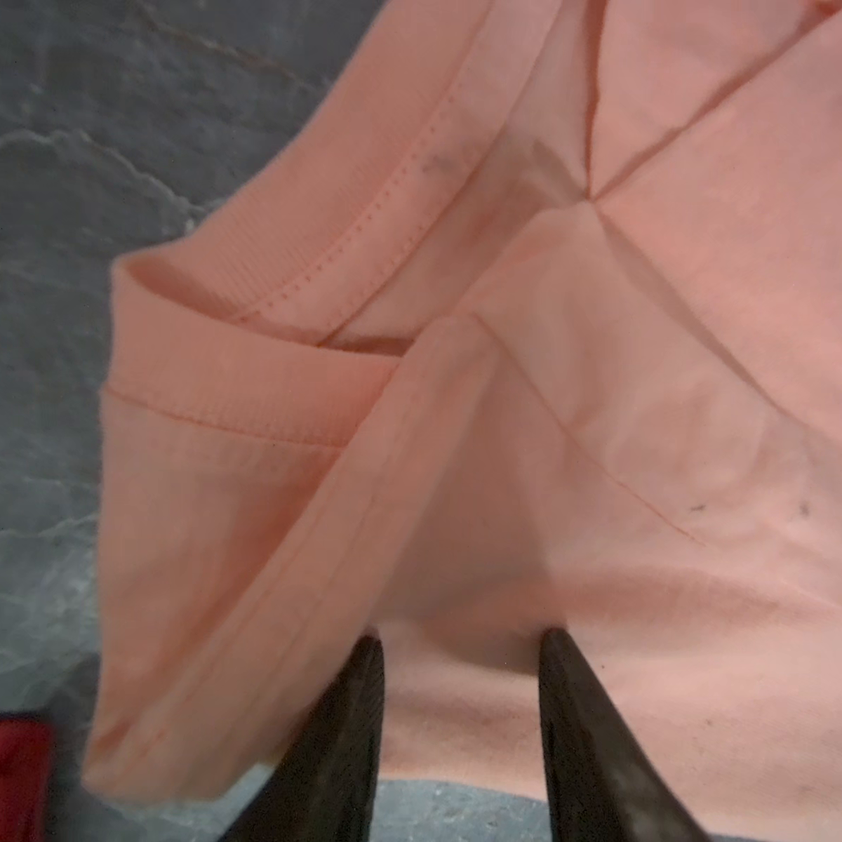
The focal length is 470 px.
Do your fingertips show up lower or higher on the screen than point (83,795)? higher
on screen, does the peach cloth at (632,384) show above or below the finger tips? above
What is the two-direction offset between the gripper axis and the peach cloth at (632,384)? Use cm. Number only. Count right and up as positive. (+3.4, +5.0)
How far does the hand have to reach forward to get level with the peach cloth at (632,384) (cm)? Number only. 2.0
